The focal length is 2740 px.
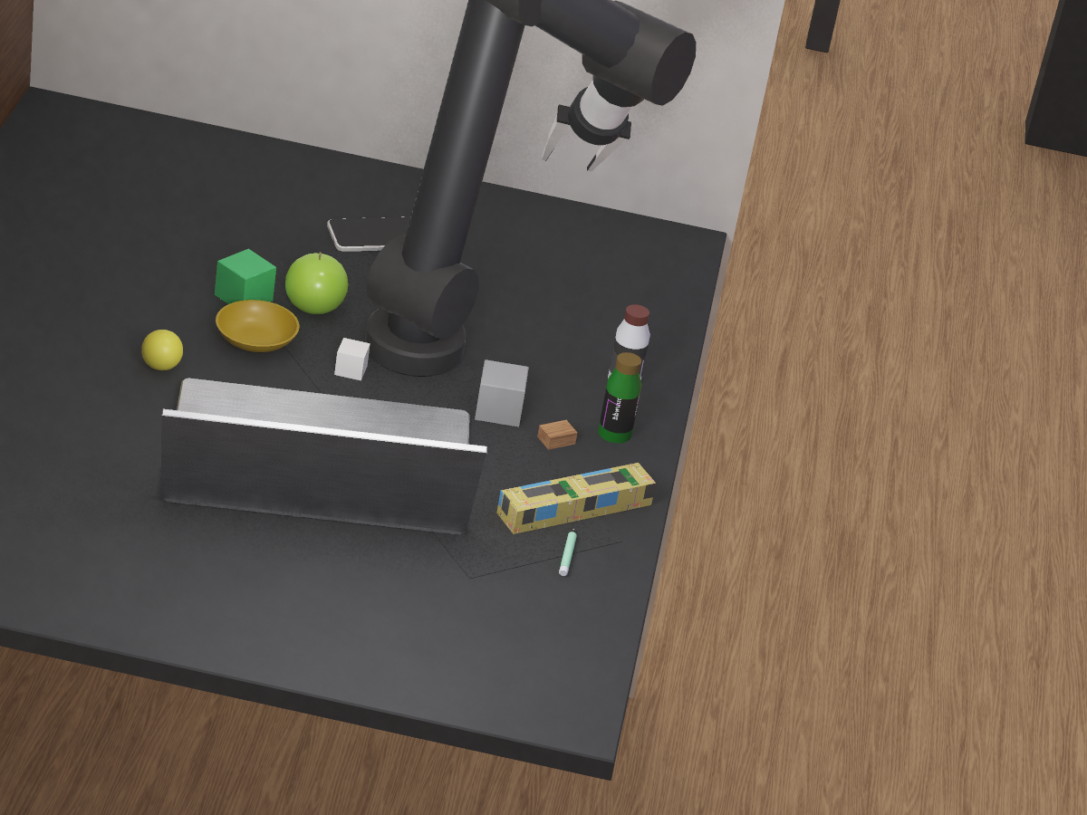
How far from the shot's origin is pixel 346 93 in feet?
12.592

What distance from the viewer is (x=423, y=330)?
11.300ft

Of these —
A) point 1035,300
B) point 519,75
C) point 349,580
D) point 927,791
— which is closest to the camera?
point 349,580

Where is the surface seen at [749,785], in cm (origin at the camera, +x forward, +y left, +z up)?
(422.3, -31.7, -58.2)

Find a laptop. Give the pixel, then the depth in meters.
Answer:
[320, 456], 3.038 meters

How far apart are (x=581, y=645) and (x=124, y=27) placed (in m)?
1.272

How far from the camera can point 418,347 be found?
3.447m

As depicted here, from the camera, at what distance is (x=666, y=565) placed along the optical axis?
4.647 m

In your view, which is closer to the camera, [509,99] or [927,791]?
[509,99]

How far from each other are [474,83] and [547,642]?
0.698 meters

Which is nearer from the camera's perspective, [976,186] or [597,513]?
[597,513]

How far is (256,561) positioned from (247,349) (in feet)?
1.326

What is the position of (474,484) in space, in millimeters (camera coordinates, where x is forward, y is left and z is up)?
(3075, 78, -86)

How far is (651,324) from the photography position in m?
3.637

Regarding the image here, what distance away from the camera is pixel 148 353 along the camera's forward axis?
335.8 cm

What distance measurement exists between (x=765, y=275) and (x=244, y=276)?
2.150 m

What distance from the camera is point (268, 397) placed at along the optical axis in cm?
335.0

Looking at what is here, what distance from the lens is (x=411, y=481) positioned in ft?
10.105
